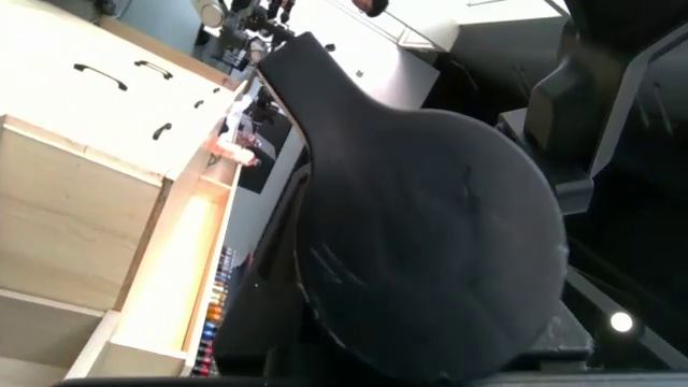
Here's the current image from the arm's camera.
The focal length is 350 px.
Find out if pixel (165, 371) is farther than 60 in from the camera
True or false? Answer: false
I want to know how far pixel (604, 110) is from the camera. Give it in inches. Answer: 7.9 in
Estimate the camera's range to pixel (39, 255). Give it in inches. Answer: 25.7 in
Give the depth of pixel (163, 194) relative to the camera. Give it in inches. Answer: 26.1 in
